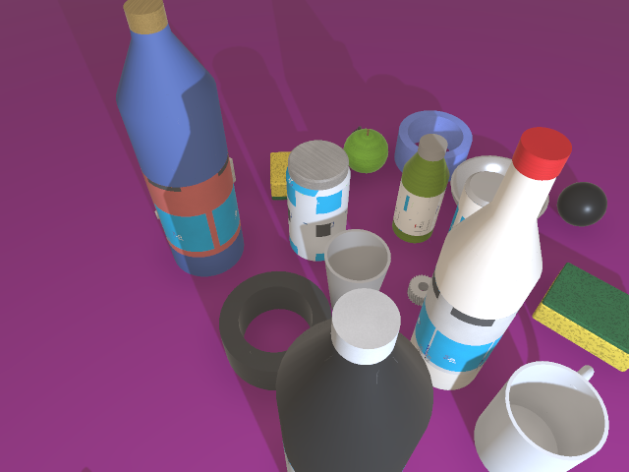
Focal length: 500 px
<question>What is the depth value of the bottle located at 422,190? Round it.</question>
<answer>56 cm</answer>
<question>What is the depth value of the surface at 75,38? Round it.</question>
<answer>92 cm</answer>
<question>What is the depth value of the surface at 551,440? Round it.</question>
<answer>48 cm</answer>
